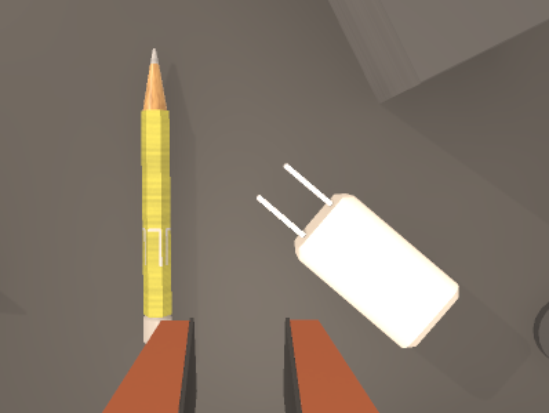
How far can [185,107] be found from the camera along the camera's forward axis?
197 millimetres

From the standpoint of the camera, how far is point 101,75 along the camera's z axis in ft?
0.639

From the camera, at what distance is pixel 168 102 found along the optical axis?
0.196 meters

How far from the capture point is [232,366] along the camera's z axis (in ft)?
0.666

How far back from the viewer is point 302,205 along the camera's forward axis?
0.200 m

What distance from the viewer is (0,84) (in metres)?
0.194

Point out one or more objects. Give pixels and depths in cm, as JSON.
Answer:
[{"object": "plug", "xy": [371, 267], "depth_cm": 17.7}, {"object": "pencil", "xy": [156, 203], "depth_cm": 19.0}]

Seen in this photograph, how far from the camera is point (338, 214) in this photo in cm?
17.6

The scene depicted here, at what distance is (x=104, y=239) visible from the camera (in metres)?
0.199
